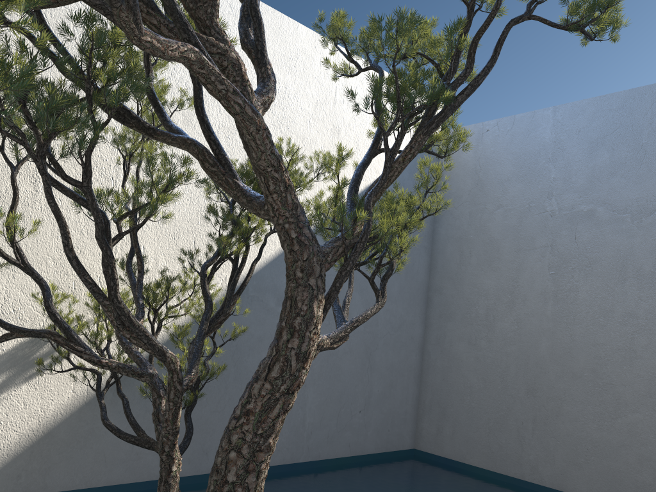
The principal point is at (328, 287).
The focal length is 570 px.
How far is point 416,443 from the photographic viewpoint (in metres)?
4.78

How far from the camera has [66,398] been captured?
9.47ft

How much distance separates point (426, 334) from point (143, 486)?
2.61 meters

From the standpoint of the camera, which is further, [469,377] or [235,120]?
[469,377]

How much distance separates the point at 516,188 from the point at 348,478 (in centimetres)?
250

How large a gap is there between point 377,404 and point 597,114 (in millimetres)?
2662

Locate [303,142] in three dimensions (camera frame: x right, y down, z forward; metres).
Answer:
(-0.17, -1.00, 3.91)

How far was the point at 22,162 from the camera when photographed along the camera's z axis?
81.6 inches

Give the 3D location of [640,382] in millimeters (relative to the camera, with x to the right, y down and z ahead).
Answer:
(1972, 600, 3578)

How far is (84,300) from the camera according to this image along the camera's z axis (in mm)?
2939

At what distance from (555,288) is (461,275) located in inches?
31.8

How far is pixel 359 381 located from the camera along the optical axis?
14.2ft

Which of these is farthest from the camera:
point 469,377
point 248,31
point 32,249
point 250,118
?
point 469,377

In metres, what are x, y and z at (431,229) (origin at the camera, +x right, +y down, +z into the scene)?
(0.90, -0.50, 4.90)

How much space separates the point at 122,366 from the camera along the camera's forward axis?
2.03 meters

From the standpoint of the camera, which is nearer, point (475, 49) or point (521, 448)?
point (475, 49)

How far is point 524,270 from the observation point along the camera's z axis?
425 centimetres

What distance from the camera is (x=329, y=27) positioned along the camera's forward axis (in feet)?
7.47

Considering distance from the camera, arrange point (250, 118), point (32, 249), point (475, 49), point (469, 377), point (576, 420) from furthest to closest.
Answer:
point (469, 377), point (576, 420), point (32, 249), point (475, 49), point (250, 118)

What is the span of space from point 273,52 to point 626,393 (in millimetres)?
3183

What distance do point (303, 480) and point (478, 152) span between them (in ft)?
9.58

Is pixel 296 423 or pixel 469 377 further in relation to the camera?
pixel 469 377

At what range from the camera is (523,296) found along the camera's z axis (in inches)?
166
